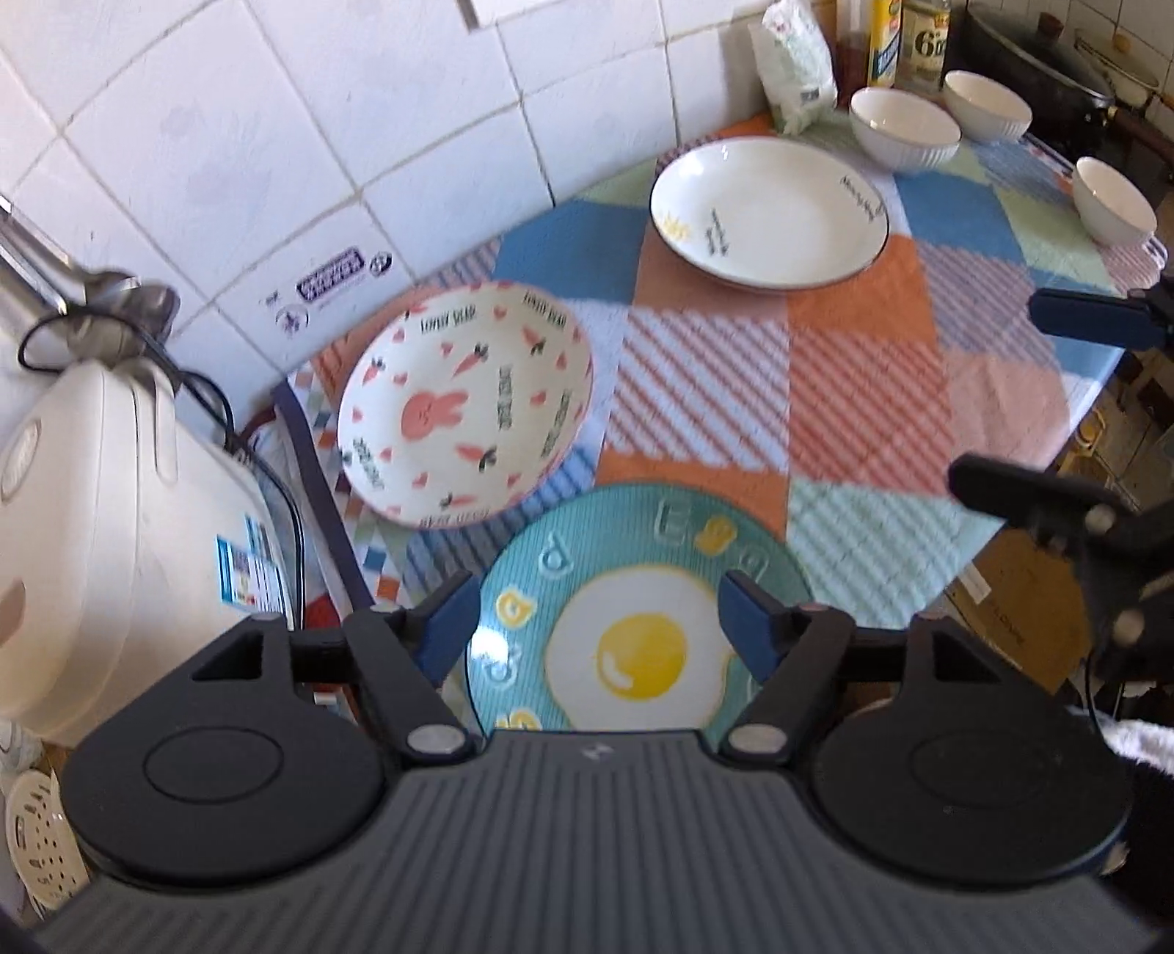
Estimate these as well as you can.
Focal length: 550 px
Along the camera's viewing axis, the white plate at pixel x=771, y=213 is 41.5 cm out.
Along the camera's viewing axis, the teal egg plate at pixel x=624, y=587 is 31.3 cm out.
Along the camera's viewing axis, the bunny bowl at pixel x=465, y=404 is 39.5 cm out.
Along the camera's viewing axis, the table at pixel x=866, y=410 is 33.9 cm out.
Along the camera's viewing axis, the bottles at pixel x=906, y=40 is 43.8 cm out.
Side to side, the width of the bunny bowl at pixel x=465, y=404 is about 19.6 cm.
